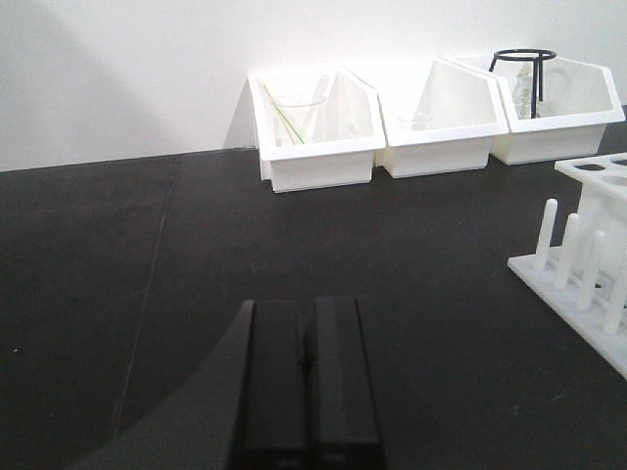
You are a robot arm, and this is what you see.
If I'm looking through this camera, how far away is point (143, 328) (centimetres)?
around 39.6 centimetres

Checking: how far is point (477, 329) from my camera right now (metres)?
around 0.370 metres

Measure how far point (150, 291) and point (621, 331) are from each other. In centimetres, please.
around 37.8 centimetres

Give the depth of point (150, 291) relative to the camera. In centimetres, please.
around 44.3 centimetres

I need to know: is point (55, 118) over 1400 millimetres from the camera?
no

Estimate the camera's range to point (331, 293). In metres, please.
around 0.423 metres

